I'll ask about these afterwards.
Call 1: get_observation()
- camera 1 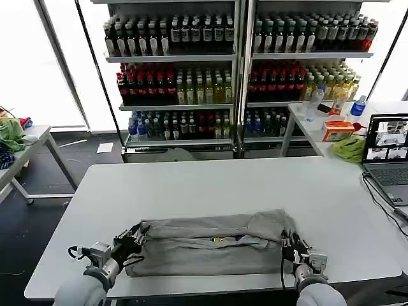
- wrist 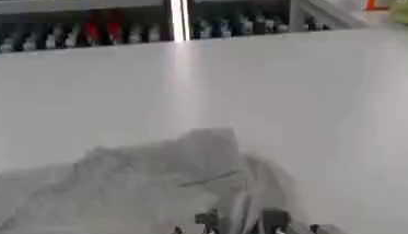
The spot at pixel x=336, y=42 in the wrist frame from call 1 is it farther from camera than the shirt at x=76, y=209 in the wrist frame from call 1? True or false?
true
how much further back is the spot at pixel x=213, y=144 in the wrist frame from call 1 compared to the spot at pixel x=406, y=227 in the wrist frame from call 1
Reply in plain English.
Along the optical axis, the spot at pixel x=213, y=144 in the wrist frame from call 1 is offset behind the spot at pixel x=406, y=227 in the wrist frame from call 1 by 0.064 m.
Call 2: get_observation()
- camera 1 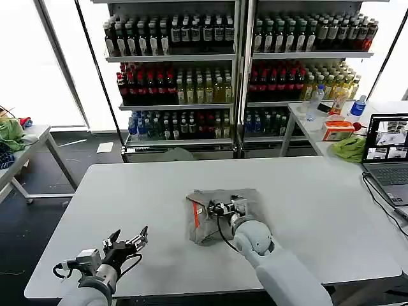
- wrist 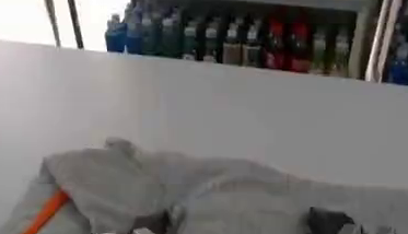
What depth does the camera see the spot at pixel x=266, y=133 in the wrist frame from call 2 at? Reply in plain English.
In camera coordinates, the spot at pixel x=266, y=133 in the wrist frame from call 2 has a depth of 0.323 m.
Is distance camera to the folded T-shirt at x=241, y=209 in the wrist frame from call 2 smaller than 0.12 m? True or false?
false
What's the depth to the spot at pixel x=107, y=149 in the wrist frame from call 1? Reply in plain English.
The distance between the lens and the spot at pixel x=107, y=149 in the wrist frame from call 1 is 0.312 m.
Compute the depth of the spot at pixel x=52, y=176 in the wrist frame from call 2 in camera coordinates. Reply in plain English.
The distance between the lens and the spot at pixel x=52, y=176 in the wrist frame from call 2 is 0.270 m.
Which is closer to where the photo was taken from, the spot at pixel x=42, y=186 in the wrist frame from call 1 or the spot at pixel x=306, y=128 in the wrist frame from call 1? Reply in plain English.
Depth-wise, of the spot at pixel x=42, y=186 in the wrist frame from call 1 and the spot at pixel x=306, y=128 in the wrist frame from call 1, the nearer is the spot at pixel x=42, y=186 in the wrist frame from call 1.
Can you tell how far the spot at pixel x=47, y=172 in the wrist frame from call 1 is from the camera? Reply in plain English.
The estimated depth of the spot at pixel x=47, y=172 in the wrist frame from call 1 from the camera is 0.301 m.
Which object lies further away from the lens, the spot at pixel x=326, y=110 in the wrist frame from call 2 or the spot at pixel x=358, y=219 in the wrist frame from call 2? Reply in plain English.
Of the pair the spot at pixel x=326, y=110 in the wrist frame from call 2 and the spot at pixel x=358, y=219 in the wrist frame from call 2, the one farther out is the spot at pixel x=326, y=110 in the wrist frame from call 2.
